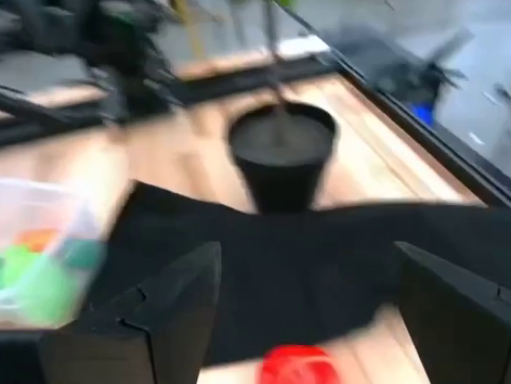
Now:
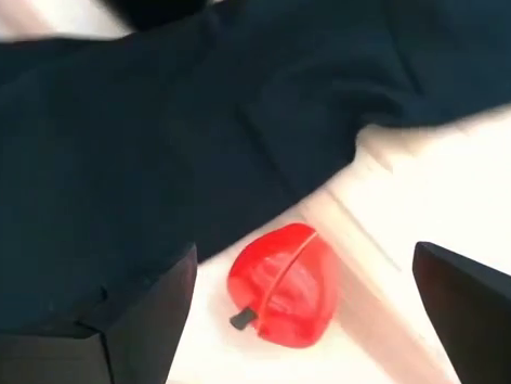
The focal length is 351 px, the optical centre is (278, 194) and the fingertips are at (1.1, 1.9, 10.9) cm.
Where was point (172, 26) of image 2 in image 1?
[282, 215]
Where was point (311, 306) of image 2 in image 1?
out of view
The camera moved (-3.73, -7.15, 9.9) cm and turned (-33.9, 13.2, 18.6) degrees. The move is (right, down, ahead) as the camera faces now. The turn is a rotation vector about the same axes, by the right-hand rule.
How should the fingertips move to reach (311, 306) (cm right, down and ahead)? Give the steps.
Match in image 1: out of view, so can't triangulate
Depth ≈ 16.3 cm
Right of the camera = (x − centre x) × depth ÷ focal length = (311 − 278) × 16.3 ÷ 351 = 1.5 cm
Down from the camera = (y − centre y) × depth ÷ focal length = (306 − 194) × 16.3 ÷ 351 = 5.2 cm
From the fingertips = (right, down, depth) − fingertips = (1.5, 5.2, 16.3) − (1.1, 1.9, 10.9) = (0.4, 3.3, 5.4) cm
If I closed now, would that point be between the fingertips? no
